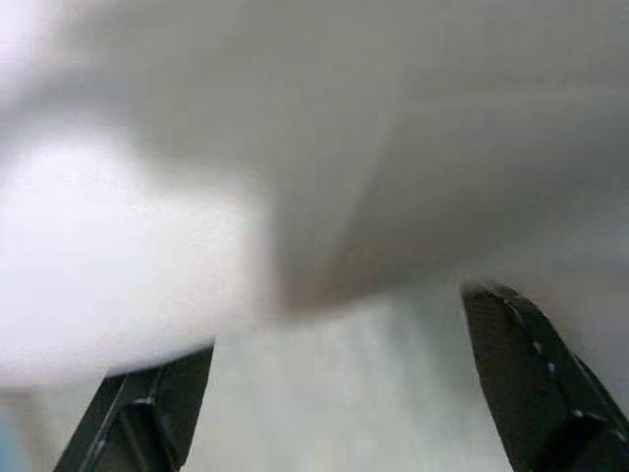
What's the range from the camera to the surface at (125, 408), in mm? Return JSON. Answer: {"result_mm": 65}
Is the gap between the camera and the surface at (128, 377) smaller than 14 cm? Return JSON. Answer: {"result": true}
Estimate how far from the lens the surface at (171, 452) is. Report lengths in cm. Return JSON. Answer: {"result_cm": 7.3}
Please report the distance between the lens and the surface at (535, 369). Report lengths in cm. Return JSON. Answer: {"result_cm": 7.6}
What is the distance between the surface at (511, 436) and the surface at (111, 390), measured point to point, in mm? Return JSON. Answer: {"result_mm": 77}
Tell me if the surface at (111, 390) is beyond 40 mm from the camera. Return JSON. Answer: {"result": true}
